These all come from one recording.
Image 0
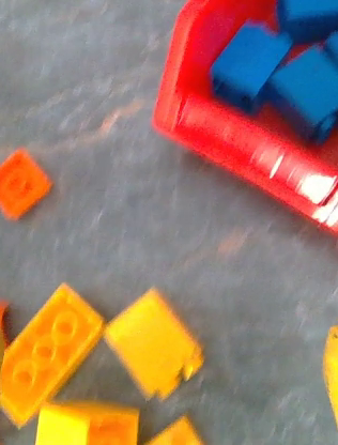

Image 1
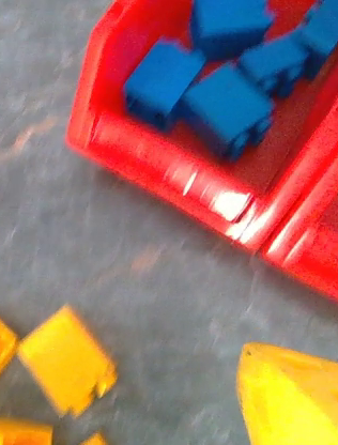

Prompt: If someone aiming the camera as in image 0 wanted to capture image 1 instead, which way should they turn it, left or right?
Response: Right.

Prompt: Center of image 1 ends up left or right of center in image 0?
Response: Right.

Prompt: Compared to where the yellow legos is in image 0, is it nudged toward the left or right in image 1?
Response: Left.

